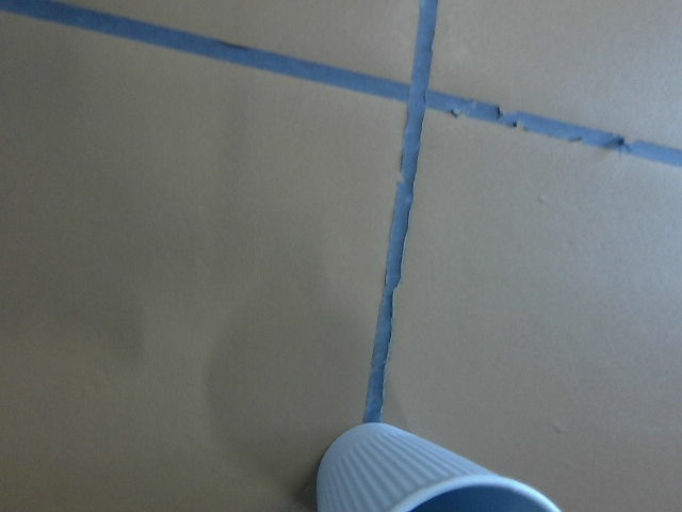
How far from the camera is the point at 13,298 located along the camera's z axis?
22.0 centimetres

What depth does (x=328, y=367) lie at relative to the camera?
9.80 inches

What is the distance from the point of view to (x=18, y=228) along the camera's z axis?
8.74 inches

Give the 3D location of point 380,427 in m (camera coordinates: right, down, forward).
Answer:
(0.020, 0.083, 0.246)

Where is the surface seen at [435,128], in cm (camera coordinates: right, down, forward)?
(5.0, -7.0, 26.5)

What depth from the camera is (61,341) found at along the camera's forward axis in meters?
0.224

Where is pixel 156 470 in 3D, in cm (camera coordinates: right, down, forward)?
(-8.6, 9.9, 23.0)

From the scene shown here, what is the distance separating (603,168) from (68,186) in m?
0.284

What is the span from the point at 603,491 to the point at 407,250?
178 millimetres

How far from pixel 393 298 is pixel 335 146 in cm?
8.4

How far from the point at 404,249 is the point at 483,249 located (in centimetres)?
4.5

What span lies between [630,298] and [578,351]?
46mm

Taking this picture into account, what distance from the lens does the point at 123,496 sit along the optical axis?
227 millimetres

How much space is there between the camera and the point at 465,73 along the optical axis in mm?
270

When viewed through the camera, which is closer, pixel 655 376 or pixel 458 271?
pixel 458 271

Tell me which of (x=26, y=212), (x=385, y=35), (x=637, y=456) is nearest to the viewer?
(x=26, y=212)

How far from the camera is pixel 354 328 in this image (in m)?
0.252

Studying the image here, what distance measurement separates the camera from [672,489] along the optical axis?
0.289 m

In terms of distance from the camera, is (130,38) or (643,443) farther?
(643,443)

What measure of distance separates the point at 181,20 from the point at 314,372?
18.4cm

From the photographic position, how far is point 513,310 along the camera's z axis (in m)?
0.272

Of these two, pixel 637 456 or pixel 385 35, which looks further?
pixel 637 456

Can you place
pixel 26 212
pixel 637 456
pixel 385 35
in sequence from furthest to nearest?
pixel 637 456 → pixel 385 35 → pixel 26 212
